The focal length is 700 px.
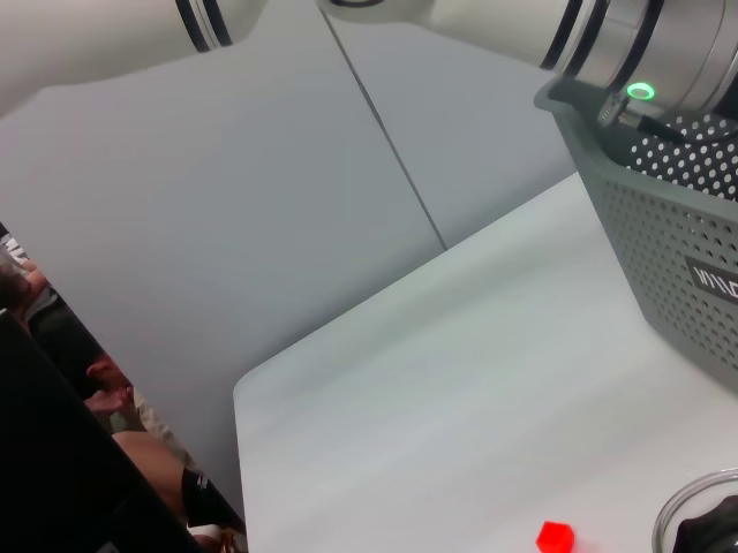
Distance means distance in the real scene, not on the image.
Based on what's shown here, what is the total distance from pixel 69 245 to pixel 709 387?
60.7cm

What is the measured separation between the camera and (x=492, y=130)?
821 millimetres

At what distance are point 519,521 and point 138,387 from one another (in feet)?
1.70

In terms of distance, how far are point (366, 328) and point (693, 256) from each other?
426 mm

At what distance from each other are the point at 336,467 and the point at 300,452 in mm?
55

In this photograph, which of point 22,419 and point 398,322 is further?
point 398,322

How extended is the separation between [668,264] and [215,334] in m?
0.54

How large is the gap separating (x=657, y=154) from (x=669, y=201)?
18.5 centimetres

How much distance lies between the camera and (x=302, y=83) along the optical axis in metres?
0.74

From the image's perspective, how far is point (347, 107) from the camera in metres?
0.76

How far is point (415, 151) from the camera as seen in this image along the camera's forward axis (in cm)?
80.5

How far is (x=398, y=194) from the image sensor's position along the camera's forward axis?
0.82 meters

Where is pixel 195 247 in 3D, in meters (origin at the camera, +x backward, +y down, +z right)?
(-0.765, -0.034, -0.198)

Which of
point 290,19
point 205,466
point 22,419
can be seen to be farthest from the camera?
point 205,466

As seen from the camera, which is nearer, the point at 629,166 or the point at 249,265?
the point at 629,166

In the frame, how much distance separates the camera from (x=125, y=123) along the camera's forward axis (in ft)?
2.31

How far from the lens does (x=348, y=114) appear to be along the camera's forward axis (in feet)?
2.52

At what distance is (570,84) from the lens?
18.94 inches

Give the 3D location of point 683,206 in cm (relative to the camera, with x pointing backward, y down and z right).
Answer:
(-34.1, -3.5, 14.9)

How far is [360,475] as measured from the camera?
1.800ft

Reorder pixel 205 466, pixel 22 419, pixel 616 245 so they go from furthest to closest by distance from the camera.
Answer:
pixel 205 466, pixel 22 419, pixel 616 245

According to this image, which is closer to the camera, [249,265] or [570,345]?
[570,345]

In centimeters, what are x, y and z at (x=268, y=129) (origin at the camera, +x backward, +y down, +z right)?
(-74.8, -15.9, -11.6)
